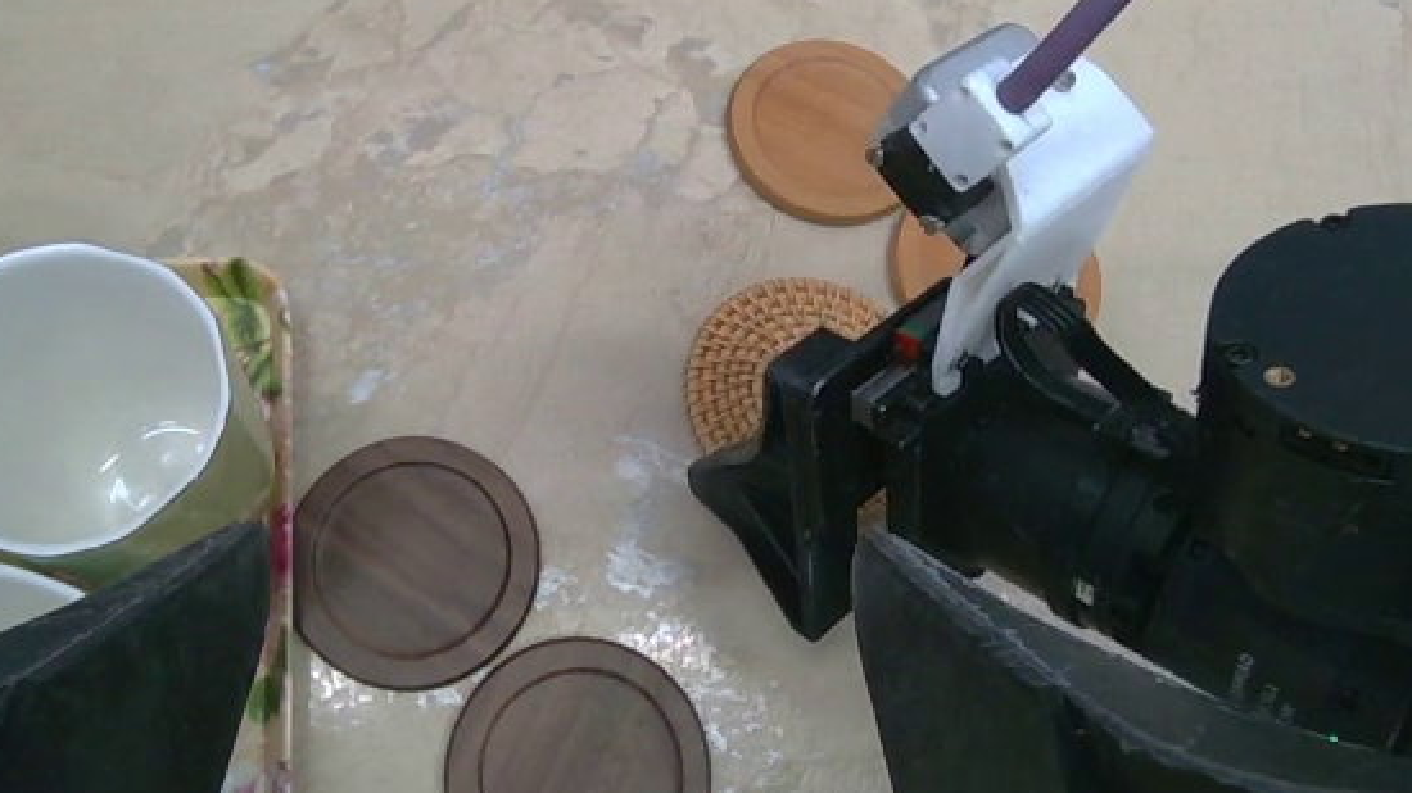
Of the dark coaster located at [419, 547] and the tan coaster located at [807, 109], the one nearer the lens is the dark coaster.
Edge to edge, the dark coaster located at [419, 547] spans 8.4 cm.
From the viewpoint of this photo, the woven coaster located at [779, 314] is 40.1 cm away.
